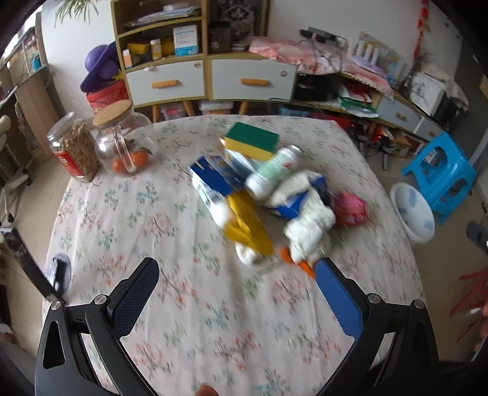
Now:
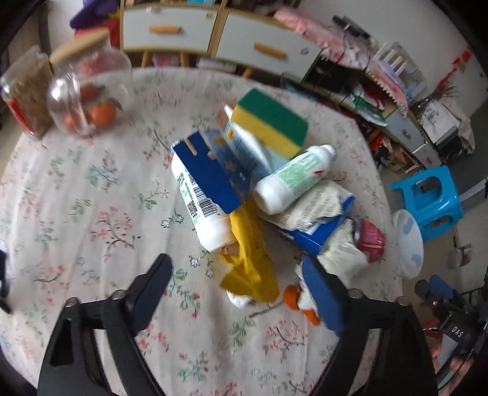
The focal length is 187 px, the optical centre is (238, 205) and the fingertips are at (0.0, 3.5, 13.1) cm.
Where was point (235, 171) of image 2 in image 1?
[230, 176]
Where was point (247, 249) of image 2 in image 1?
[240, 215]
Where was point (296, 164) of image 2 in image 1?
[268, 163]
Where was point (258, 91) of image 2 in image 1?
[241, 123]
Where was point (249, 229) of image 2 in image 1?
[240, 205]
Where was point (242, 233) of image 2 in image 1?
[237, 207]
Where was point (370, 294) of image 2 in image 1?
[370, 255]
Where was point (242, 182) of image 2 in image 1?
[238, 183]
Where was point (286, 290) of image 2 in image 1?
[282, 251]
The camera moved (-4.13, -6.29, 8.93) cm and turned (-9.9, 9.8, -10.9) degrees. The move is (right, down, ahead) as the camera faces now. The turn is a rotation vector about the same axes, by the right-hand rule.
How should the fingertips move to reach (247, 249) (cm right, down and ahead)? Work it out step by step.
In image 1: (240, 215)
Lens distortion: small
Without the rotation = (240, 215) rotated by (9.9, -9.8, 10.9) degrees = (209, 180)
Shift in y = 180 - 249 = -69 px
Pixels from centre = 180 - 205 = -25 px
Depth = (focal length × move down - pixels from centre × move ahead) / shift = (187 × (-6.29) - (-25) × 8.93) / (-69) = (-1176.23 - (-223.25)) / (-69) = -952.98 / (-69) = 13.8 cm
Right of the camera = (x - centre x) × depth / focal length = (247 - 238) × 13.8 / 187 = 0.7 cm
Down from the camera = (y - centre y) × depth / focal length = (249 - 205) × 13.8 / 187 = 3.2 cm
Offset = (right, down, depth) - fingertips = (0.7, 3.2, 13.8) - (0.0, 3.5, 13.1) = (0.7, -0.3, 0.7) cm
Between the fingers? maybe
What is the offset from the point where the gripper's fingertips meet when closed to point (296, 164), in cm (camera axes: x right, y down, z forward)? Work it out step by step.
In image 1: (268, 163)
Lens distortion: small
Without the rotation = (268, 163) rotated by (9.9, -9.8, 10.9) degrees = (247, 132)
Shift in x = 247 - 296 = -49 px
Pixels from centre = 247 - 238 = 9 px
Depth = (focal length × move right - pixels from centre × move ahead) / shift = (187 × (-4.13) - 9 × 8.93) / (-49) = (-772.31 - 80.37) / (-49) = -852.68 / (-49) = 17.4 cm
Right of the camera ≈ 5.7 cm
Down from the camera ≈ -4.0 cm
Offset = (right, down, depth) - fingertips = (5.7, -4.0, 17.4) - (0.0, 3.5, 13.1) = (5.7, -7.5, 4.3) cm
Between the fingers? no
